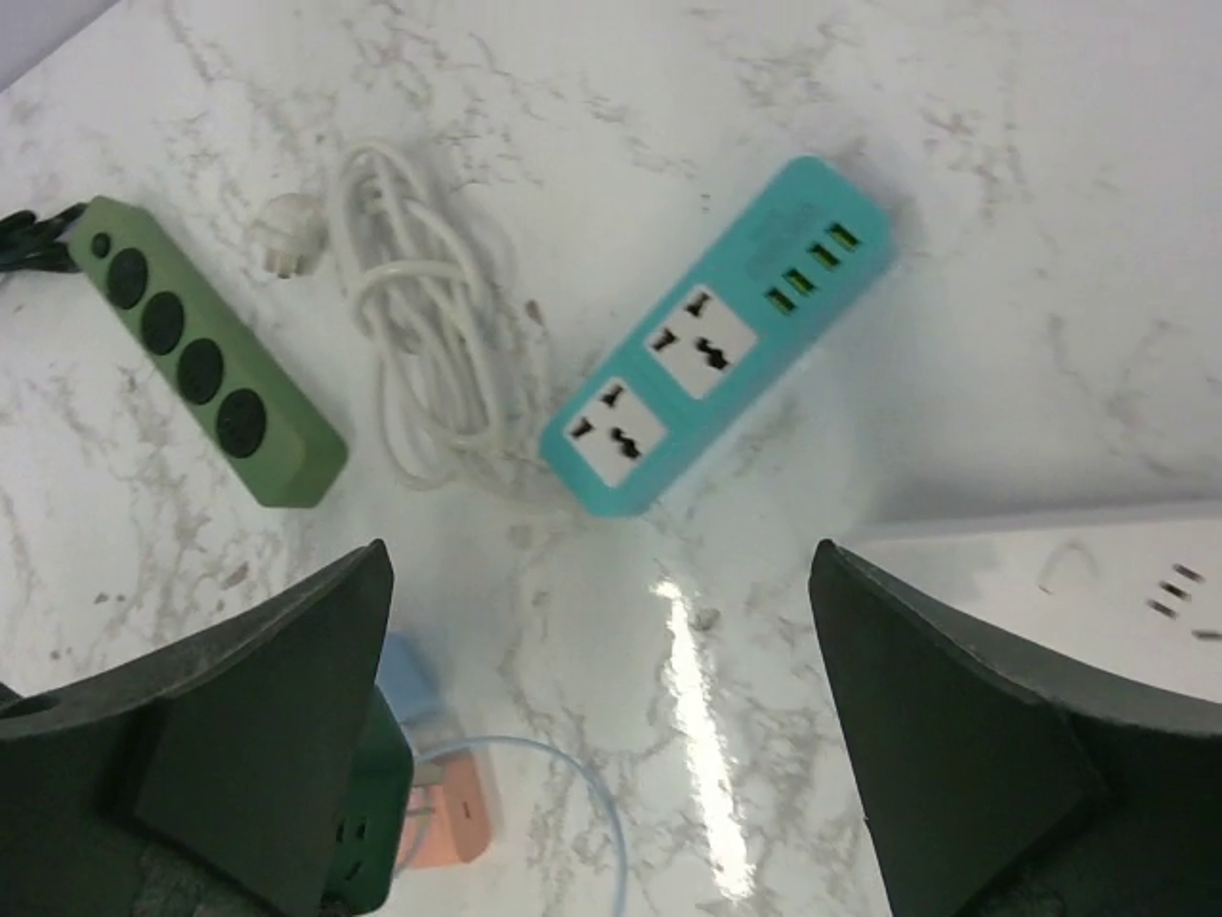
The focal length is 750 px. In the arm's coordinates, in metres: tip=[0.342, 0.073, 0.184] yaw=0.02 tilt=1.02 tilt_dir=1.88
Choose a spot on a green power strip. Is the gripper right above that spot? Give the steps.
Green power strip: pixel (287, 453)
Spot straight below the gripper: (776, 547)
Error right in the picture ≈ -0.239 m
Error up in the picture ≈ 0.047 m
Picture right, in the arm's axes = (cos(yaw), sin(yaw)) = (cos(0.02), sin(0.02)) = (1.000, 0.020)
Picture up, in the arm's axes = (-sin(yaw), cos(yaw)) = (-0.020, 1.000)
Move = error right × picture right + error up × picture up = -0.239 × (1.000, 0.020) + 0.047 × (-0.020, 1.000) = (-0.240, 0.042) m
New position = tip + move = (0.342, 0.073) + (-0.240, 0.042) = (0.102, 0.115) m
Length of the move = √((-0.240)² + 0.042²) = 0.244 m
Lined up (within 0.02 m)? 0.244 ≥ 0.02, so no
